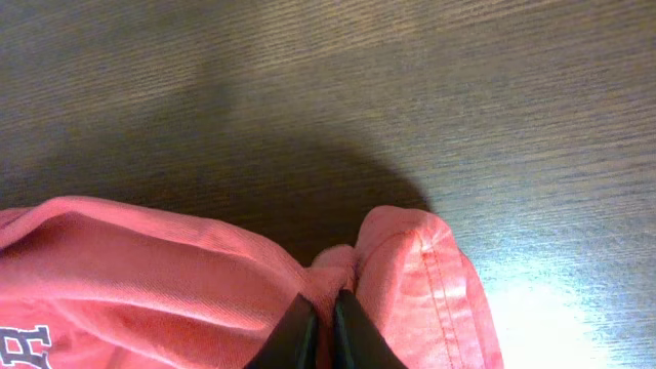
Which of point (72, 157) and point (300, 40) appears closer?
point (300, 40)

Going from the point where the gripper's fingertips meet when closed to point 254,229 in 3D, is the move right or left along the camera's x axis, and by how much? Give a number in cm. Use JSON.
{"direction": "left", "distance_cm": 4.4}

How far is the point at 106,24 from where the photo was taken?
19.7cm

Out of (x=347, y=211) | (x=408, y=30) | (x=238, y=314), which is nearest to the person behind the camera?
(x=238, y=314)

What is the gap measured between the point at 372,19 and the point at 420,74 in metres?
0.039

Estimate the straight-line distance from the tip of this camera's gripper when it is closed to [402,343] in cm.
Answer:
12.4

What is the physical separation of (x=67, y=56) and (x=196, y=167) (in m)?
0.105

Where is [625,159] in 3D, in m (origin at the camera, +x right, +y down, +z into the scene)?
(0.158, -0.013, 0.173)

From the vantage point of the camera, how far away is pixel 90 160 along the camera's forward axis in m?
0.216

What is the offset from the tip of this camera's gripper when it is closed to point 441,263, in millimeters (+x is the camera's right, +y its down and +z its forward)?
(64, 9, 87)

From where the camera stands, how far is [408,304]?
0.188 meters

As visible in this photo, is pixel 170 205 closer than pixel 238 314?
No

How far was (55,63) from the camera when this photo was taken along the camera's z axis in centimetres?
20.6

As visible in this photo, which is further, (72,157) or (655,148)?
(72,157)

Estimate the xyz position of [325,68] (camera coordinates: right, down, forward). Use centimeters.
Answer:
(0.0, -6.4, 18.5)

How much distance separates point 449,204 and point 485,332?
80 mm

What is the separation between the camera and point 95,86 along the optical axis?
20.5cm

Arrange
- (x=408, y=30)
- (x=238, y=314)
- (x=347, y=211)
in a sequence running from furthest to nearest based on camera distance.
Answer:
(x=347, y=211)
(x=408, y=30)
(x=238, y=314)

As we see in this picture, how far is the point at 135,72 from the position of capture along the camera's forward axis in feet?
0.656

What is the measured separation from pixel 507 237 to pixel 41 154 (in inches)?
11.78

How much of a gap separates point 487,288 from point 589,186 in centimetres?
7.9

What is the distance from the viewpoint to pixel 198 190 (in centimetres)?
20.9

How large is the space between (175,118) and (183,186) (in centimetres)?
4.2

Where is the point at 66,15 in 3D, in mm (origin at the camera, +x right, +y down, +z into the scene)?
(-157, -101, 199)

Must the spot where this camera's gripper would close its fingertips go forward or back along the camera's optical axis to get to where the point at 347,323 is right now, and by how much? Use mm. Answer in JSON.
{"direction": "back", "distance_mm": 24}

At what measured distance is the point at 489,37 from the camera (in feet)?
0.560

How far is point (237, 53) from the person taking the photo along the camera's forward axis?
190 mm
